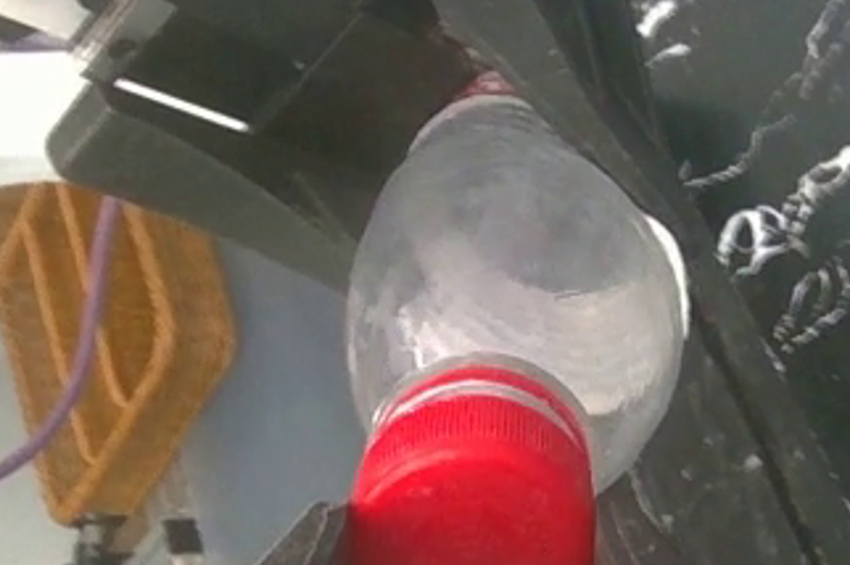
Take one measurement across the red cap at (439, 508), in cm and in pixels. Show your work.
Actual span ≈ 3.0 cm
Edge pixels: (352, 508), (592, 508)
Apparent span = 592 − 352 = 240 px
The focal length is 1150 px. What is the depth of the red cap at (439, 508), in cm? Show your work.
Distance = focal length × actual span ÷ apparent span = 1150 × 3.0 ÷ 240 = 14.4 cm
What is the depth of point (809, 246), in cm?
47.6
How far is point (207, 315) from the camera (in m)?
0.857
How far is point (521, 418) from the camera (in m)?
0.146
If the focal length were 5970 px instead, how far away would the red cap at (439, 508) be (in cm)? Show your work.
Distance = focal length × actual span ÷ apparent span = 5970 × 3.0 ÷ 240 = 74.6 cm
